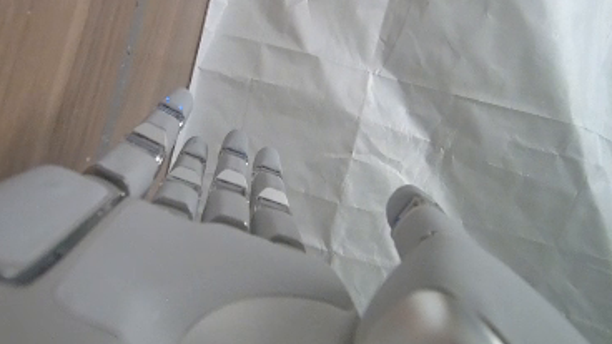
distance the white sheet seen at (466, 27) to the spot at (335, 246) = 338 mm.
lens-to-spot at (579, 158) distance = 547 mm.
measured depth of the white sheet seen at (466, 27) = 529 mm.
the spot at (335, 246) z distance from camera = 563 mm.
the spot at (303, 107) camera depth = 544 mm.
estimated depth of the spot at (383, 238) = 570 mm.
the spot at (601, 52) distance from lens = 569 mm.
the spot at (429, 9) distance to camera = 531 mm.
